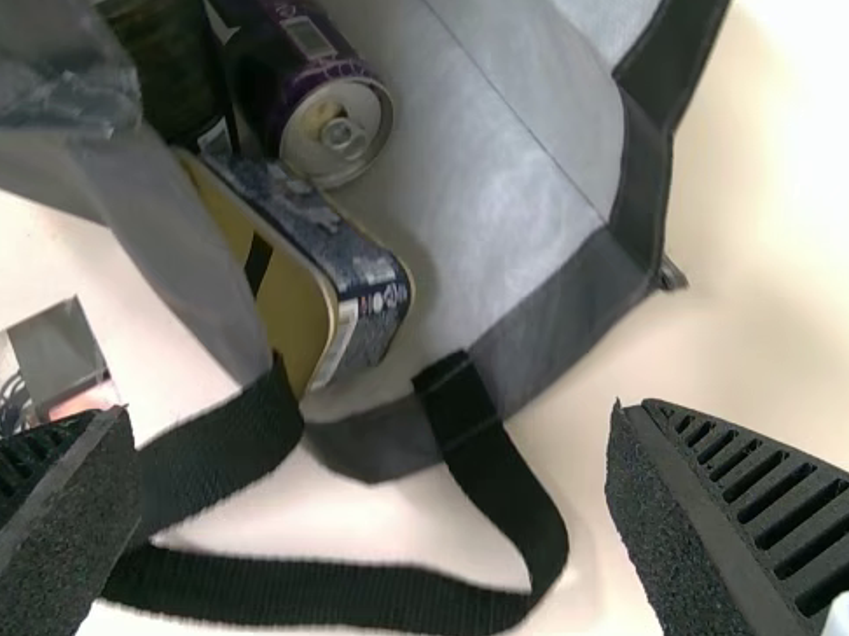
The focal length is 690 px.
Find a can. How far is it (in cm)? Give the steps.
Location: (313, 102)
Edge pixels: (238, 102), (332, 25)
Span in the image = √((332 - 238)² + (102 - 25)²) = 122 px
True span ≈ 4.9 cm
Distance = focal length × true span / span in the image = 690 × 4.9 / 122 = 27.7 cm
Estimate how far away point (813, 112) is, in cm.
31.4
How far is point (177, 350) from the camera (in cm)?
28.1
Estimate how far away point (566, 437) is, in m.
0.260
